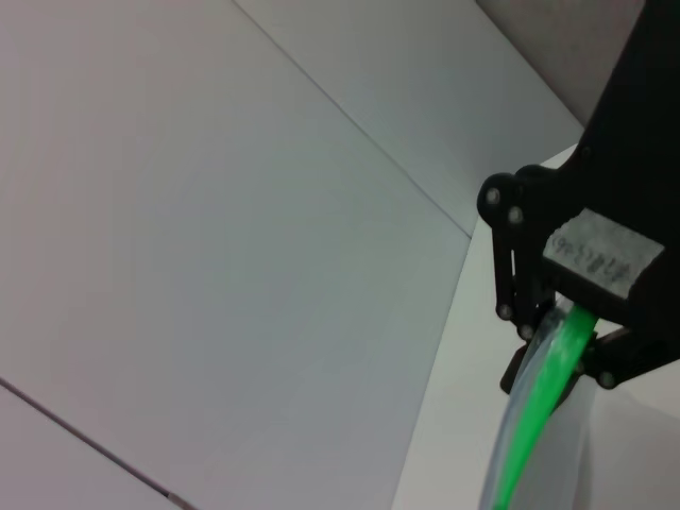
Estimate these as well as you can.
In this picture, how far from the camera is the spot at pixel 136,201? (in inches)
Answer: 16.4 inches.
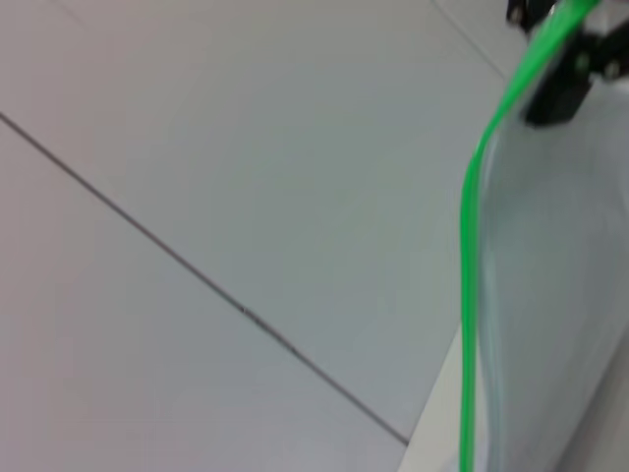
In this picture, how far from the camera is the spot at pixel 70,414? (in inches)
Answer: 13.4 inches.
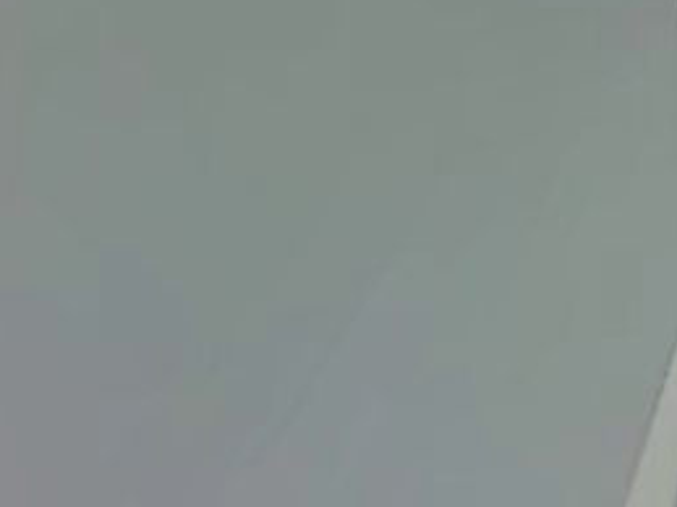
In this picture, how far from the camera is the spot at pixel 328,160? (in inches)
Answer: 18.9 inches.
